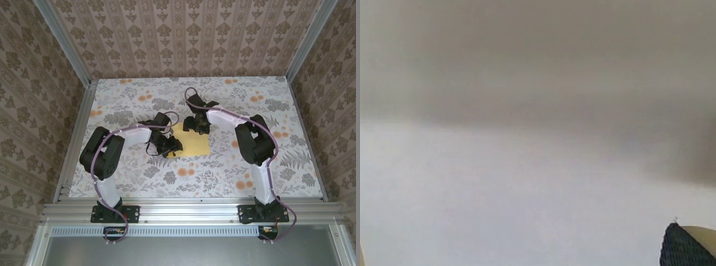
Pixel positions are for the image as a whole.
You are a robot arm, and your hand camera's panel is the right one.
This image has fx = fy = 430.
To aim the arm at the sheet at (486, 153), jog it 0.8 cm left and 0.4 cm up.
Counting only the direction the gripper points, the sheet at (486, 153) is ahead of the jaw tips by 3.1 cm.
